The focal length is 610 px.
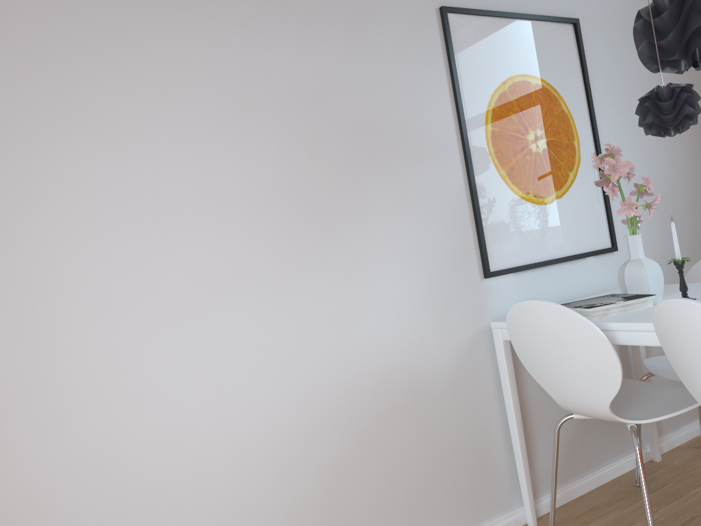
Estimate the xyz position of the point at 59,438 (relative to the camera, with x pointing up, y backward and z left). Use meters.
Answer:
(-0.47, -1.55, 0.70)

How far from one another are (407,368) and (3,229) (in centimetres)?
131

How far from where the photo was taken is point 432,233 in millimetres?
2214

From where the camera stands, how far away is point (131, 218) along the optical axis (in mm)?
1689

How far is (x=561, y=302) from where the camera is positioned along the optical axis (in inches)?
99.0

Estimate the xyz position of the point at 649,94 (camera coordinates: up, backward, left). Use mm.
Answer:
(484, -1819, -952)

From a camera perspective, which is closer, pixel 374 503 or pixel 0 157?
pixel 0 157

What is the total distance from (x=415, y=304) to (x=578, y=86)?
52.0 inches

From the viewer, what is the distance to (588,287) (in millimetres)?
2606

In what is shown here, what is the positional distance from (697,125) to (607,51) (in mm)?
745

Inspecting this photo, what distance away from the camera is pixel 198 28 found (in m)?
1.84

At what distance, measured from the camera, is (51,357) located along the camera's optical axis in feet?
5.12

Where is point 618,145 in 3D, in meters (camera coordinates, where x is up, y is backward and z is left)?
(0.51, -2.80, -1.32)

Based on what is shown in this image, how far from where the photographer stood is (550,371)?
6.57 ft

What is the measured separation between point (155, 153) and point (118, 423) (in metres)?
0.75

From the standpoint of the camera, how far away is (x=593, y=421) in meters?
2.55

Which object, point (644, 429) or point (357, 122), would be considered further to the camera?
point (644, 429)

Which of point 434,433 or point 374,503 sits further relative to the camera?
point 434,433

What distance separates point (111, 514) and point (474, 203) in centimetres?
159

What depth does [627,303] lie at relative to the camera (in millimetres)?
1965

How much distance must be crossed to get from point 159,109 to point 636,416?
177cm

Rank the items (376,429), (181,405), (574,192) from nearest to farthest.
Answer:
(181,405) < (376,429) < (574,192)

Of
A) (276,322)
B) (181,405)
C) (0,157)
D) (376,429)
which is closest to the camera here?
(0,157)
